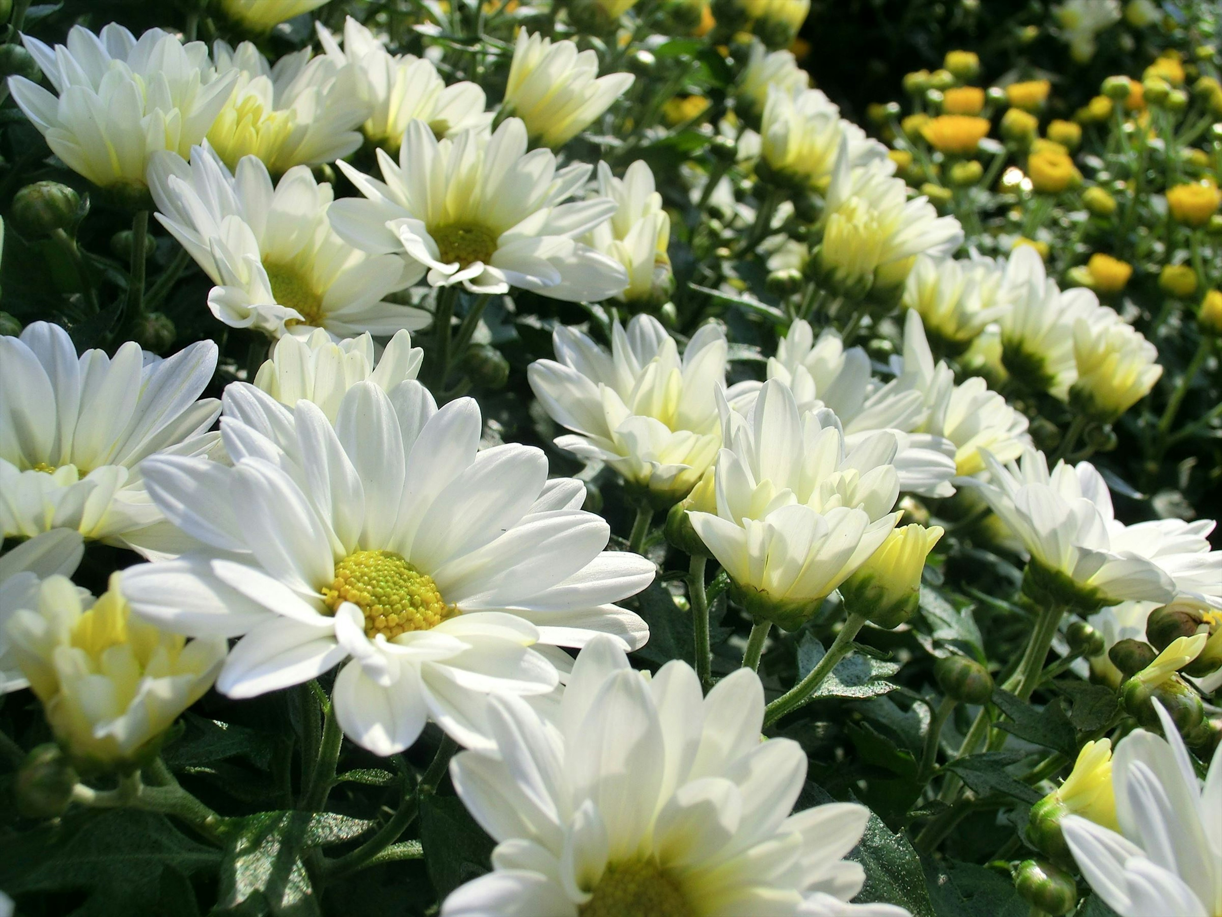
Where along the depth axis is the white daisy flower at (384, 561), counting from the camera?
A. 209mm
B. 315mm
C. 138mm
A.
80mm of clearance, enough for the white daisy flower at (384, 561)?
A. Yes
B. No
A.
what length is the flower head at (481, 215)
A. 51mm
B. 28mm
A.
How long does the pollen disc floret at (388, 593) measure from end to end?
16mm
